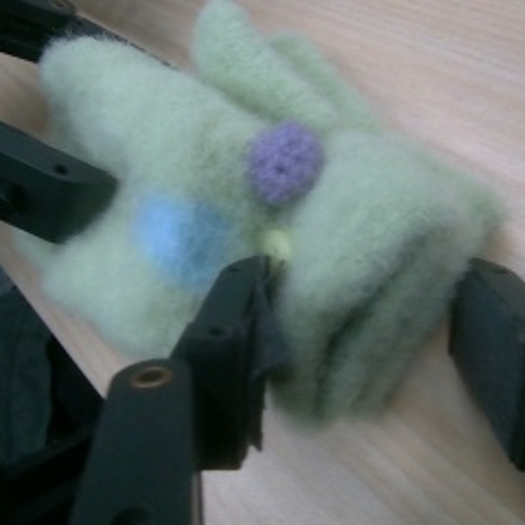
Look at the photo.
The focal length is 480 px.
Query: Would you mind estimating how wide the purple pompom is (inches)? Return JSON.
Result: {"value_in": 0.6}
Query: The purple pompom is how far from the camera (inches)? Return JSON.
Result: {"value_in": 3.8}
